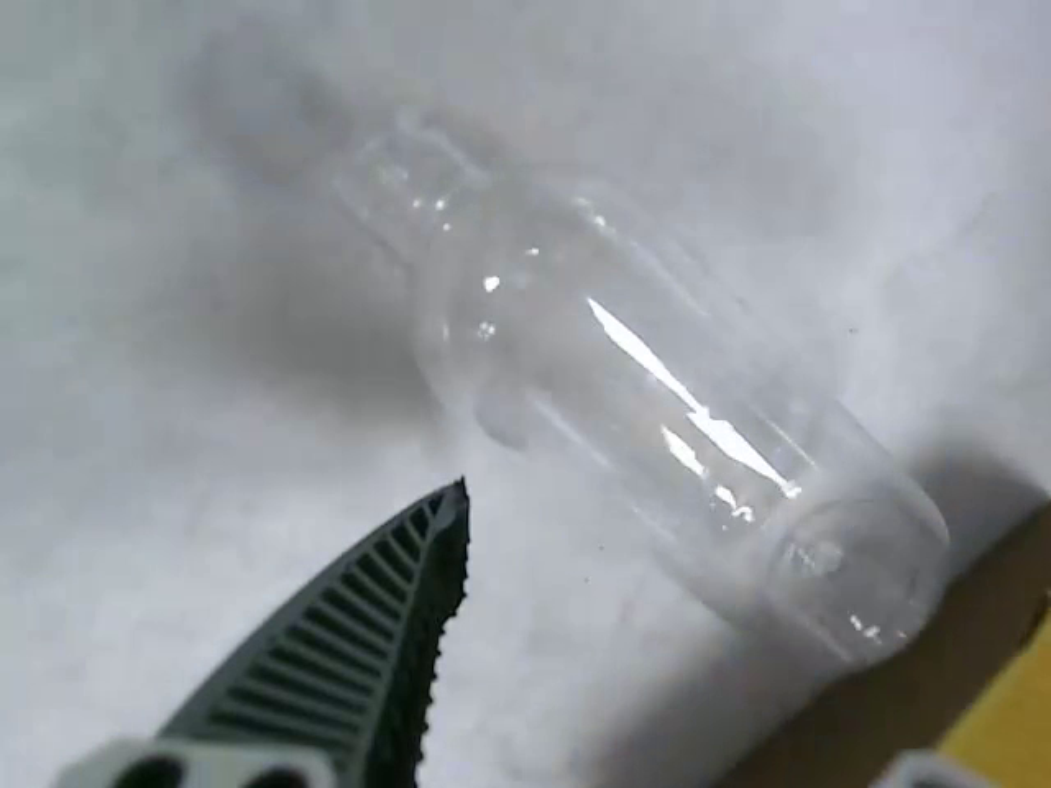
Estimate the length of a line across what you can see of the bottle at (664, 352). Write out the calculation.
Real size ~ 4.5 cm
Endpoints: (578, 461), (720, 284)
Size in pixels = sqrt((720 - 578)**2 + (461 - 284)**2) = 227 px
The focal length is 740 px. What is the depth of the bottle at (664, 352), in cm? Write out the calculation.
Distance = focal length * real size / size in pixels = 740 * 4.5 / 227 = 14.7 cm
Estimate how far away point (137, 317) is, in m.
0.121
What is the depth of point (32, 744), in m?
0.129
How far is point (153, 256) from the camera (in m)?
0.120
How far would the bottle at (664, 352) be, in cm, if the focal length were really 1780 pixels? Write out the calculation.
Distance = focal length * real size / size in pixels = 1780 * 4.5 / 227 = 35.3 cm
